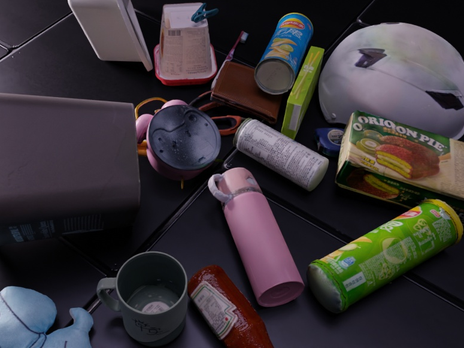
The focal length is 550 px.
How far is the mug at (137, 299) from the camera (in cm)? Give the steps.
Edges: (147, 251), (146, 346)
True span parallel to the image plane ≈ 11.7 cm
Apparent span = sqrt((147 - 146)^2 + (346 - 251)^2) = 95 px
Distance from the camera = focal length * true span / apparent span = 550 * 11.7 / 95 = 67.7 cm
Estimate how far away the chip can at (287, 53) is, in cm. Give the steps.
Edges: (301, 13), (267, 93)
True span parallel to the image plane ≈ 15.8 cm
Apparent span = sqrt((301 - 267)^2 + (93 - 13)^2) = 87 px
Distance from the camera = focal length * true span / apparent span = 550 * 15.8 / 87 = 99.9 cm
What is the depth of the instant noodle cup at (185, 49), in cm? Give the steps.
Edges: (185, 3), (185, 85)
True span parallel to the image plane ≈ 15.1 cm
Apparent span = 85 - 3 = 82 px
Distance from the camera = focal length * true span / apparent span = 550 * 15.1 / 82 = 101.3 cm
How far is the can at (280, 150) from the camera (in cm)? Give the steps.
Edges: (237, 129), (323, 177)
True span parallel to the image plane ≈ 15.6 cm
Apparent span = sqrt((323 - 237)^2 + (177 - 129)^2) = 98 px
Distance from the camera = focal length * true span / apparent span = 550 * 15.6 / 98 = 87.6 cm
